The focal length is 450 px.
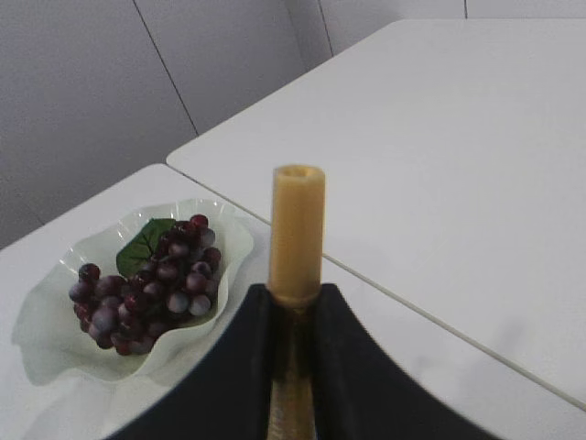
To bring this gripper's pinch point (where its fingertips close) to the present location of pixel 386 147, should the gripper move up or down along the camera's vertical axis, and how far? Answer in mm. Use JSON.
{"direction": "up", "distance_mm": 95}

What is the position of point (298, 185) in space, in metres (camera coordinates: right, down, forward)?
(0.001, -0.004, 0.105)

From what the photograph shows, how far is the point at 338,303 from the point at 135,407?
316 mm

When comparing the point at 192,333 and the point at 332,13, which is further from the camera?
the point at 332,13

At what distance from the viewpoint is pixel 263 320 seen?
0.10 meters

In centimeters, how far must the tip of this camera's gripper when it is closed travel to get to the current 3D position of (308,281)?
1.5

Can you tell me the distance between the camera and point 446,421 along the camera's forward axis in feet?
0.21

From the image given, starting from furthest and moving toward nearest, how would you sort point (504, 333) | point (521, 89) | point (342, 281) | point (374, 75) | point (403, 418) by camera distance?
point (374, 75), point (521, 89), point (342, 281), point (504, 333), point (403, 418)

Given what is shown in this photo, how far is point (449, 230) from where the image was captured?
41.1 cm

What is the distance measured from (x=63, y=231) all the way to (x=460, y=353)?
1.822ft

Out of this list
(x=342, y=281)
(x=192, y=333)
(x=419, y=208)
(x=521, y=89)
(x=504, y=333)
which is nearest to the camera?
(x=504, y=333)

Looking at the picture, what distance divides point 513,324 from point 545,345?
2.4 centimetres

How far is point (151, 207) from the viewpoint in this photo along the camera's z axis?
1.643 feet

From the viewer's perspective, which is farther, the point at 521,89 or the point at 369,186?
the point at 521,89

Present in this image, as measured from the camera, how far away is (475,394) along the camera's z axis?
286mm

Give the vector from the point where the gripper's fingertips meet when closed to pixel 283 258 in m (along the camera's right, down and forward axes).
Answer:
(-0.002, -0.012, -0.013)

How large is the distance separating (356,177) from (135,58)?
74.5 centimetres

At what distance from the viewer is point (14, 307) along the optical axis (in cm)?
52.3

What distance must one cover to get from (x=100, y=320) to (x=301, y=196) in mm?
314

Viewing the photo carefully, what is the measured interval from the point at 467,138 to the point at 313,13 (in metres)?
0.84

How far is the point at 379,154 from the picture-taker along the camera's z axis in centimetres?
55.4

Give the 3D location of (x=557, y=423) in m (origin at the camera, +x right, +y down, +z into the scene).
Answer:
(0.150, 0.126, 0.259)

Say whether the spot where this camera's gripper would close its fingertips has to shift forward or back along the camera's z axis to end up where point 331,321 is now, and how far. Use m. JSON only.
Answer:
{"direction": "back", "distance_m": 0.025}

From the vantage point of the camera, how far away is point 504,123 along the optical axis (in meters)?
0.52

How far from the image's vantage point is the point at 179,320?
0.38 meters

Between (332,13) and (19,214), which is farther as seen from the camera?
(332,13)

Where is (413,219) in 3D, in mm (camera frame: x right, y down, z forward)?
(115, 16, 437)
